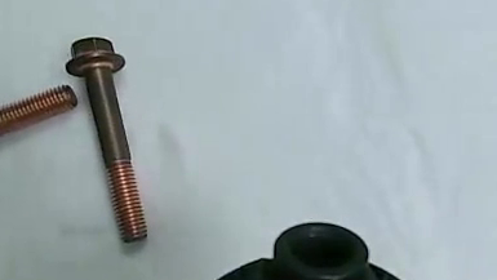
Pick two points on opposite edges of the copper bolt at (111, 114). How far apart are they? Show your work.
True span: about 6.4 cm
Edge pixels: (86, 37), (144, 215)
Span in pixels = sqrt((144 - 86)^2 + (215 - 37)^2) = 187 px
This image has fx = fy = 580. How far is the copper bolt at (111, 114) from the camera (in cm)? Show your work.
Distance from the camera = focal length * true span / span in pixels = 580 * 6.4 / 187 = 19.9 cm
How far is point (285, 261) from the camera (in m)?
0.121
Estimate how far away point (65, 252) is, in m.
0.207
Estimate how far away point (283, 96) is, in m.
0.209
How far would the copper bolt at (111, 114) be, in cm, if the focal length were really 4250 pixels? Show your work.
Distance from the camera = focal length * true span / span in pixels = 4250 * 6.4 / 187 = 145.5 cm
